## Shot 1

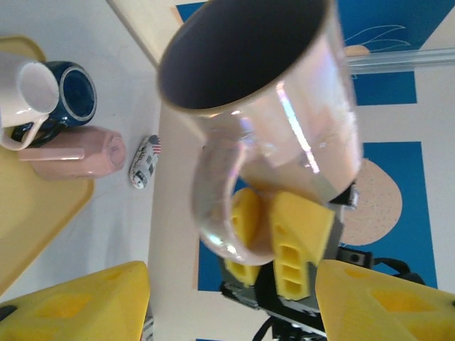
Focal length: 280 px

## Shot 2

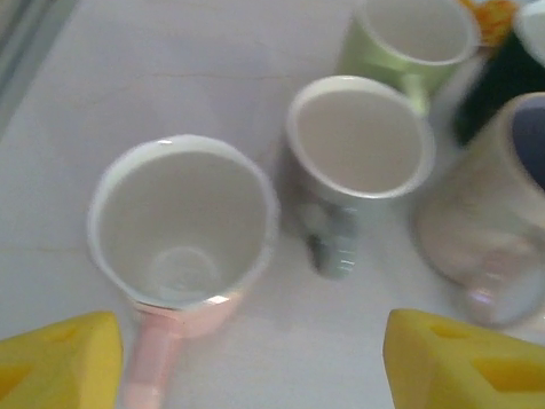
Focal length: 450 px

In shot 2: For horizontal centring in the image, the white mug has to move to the right.
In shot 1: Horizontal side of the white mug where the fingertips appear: right
